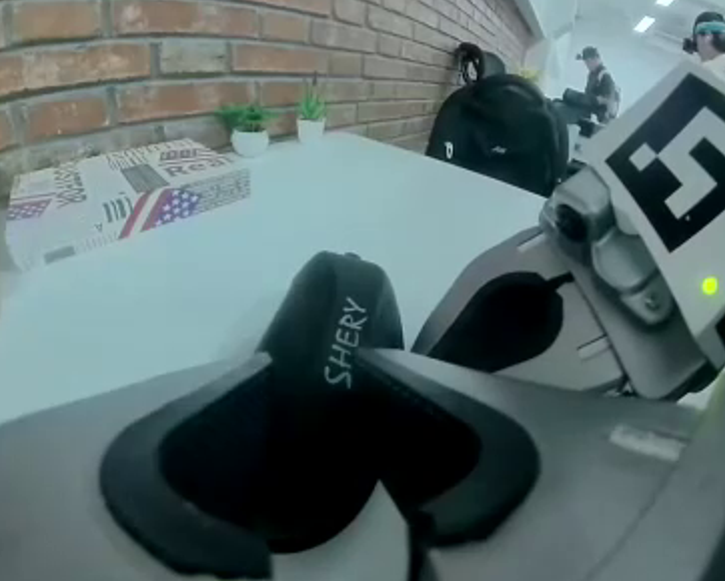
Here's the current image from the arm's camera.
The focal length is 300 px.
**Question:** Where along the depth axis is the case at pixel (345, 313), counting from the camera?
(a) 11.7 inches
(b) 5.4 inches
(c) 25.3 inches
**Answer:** b

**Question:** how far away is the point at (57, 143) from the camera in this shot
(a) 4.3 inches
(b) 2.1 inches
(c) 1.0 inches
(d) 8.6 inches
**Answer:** d

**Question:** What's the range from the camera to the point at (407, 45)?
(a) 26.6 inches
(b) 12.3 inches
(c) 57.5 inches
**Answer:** a

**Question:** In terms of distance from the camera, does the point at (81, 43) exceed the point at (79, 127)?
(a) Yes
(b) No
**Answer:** b

